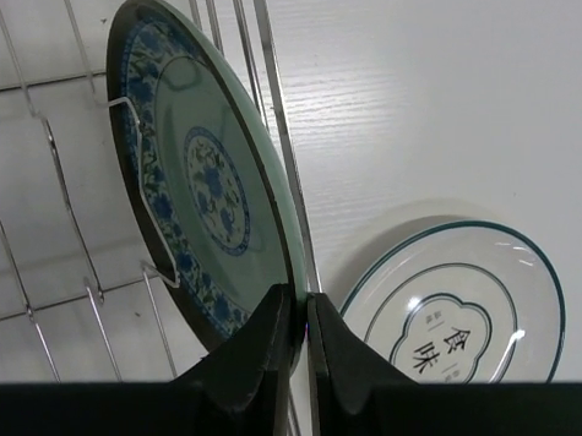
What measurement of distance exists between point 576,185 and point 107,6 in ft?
1.14

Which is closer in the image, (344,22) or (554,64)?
(344,22)

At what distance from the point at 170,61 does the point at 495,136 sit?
249mm

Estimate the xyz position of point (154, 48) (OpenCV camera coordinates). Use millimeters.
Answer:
(-49, -61, 177)

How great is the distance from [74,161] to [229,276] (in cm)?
13.1

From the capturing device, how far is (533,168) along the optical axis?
35.1cm

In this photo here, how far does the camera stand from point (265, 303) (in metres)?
0.13

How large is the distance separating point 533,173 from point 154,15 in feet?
0.97

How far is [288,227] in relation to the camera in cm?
13.9

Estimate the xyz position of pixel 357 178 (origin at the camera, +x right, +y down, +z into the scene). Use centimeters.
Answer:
(4.3, -2.6, 31.3)

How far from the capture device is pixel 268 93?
28.8cm

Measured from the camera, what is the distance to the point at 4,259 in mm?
265

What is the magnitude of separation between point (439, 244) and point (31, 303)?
10.30 inches

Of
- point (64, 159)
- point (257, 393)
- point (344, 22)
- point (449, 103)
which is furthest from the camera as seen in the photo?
point (449, 103)

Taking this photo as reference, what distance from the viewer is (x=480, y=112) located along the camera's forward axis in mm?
330

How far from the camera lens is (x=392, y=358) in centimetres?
34.5

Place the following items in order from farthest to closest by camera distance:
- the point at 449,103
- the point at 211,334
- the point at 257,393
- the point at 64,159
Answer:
the point at 449,103, the point at 64,159, the point at 211,334, the point at 257,393

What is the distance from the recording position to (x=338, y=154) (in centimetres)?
30.7

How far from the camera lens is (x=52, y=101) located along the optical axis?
0.843 ft

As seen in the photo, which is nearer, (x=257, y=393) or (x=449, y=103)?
(x=257, y=393)

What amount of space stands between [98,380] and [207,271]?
141 mm

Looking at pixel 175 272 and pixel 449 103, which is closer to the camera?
pixel 175 272

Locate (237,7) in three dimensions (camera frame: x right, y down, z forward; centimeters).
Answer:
(-3.0, -11.8, 27.4)
